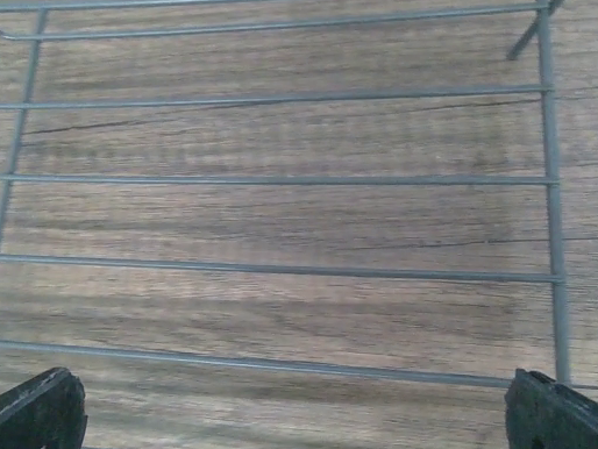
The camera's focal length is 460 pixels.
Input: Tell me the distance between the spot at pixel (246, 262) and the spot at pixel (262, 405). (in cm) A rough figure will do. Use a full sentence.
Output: The straight-line distance between the spot at pixel (246, 262) and the spot at pixel (262, 405) is 5 cm.
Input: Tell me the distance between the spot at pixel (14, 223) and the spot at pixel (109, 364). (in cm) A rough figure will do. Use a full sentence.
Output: The straight-line distance between the spot at pixel (14, 223) and the spot at pixel (109, 364) is 7 cm.
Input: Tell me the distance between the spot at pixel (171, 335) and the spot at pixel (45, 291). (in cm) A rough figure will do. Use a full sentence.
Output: The straight-line distance between the spot at pixel (171, 335) and the spot at pixel (45, 291) is 6 cm.
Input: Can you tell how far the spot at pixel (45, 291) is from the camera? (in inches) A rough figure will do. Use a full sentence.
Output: Looking through the camera, the spot at pixel (45, 291) is about 7 in away.
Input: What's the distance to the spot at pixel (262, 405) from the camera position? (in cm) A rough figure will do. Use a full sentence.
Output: Seen from the camera, the spot at pixel (262, 405) lies at a depth of 15 cm.
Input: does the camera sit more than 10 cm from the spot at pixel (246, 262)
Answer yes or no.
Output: yes
